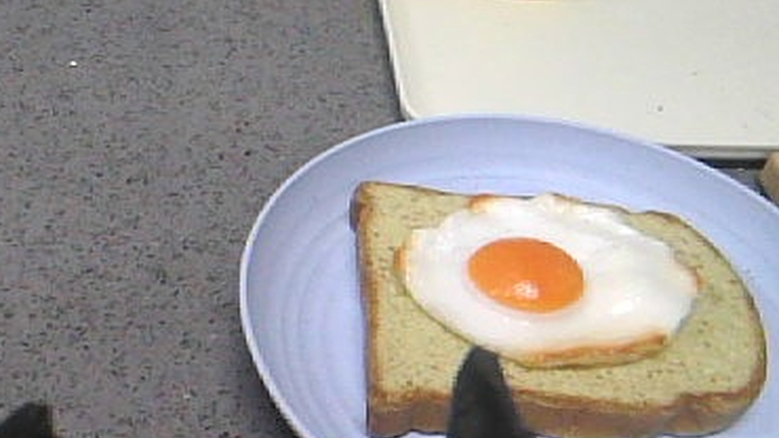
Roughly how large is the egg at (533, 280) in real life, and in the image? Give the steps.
Actual span ~ 10.5 cm
Opposite edges: (403, 280), (697, 280)
Apparent span = 697 - 403 = 294 px
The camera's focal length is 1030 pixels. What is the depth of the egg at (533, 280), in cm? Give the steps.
Depth = focal length * actual span / apparent span = 1030 * 10.5 / 294 = 36.8 cm
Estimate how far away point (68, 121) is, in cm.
48.2
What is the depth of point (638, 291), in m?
0.361
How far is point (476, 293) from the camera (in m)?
0.358
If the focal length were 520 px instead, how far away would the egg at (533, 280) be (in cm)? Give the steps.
Depth = focal length * actual span / apparent span = 520 * 10.5 / 294 = 18.6 cm
